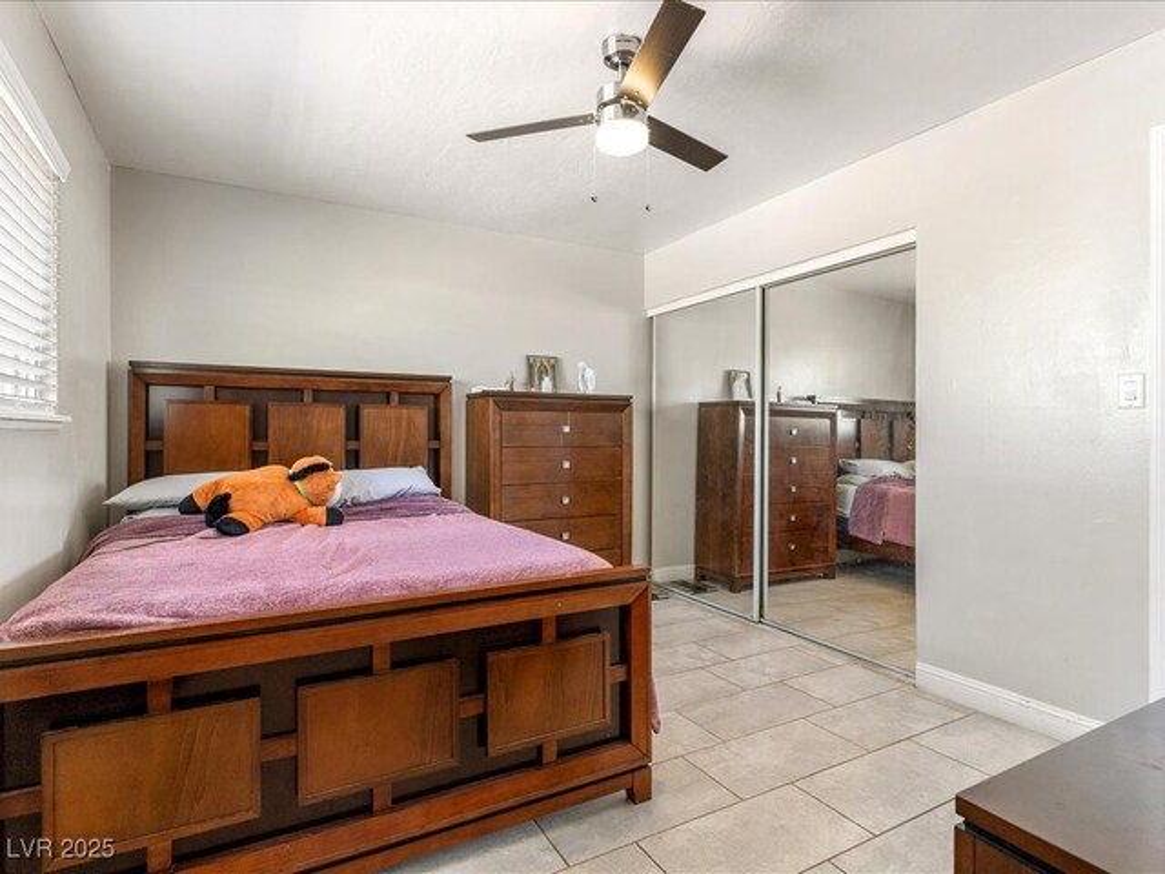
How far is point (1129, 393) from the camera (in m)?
2.11
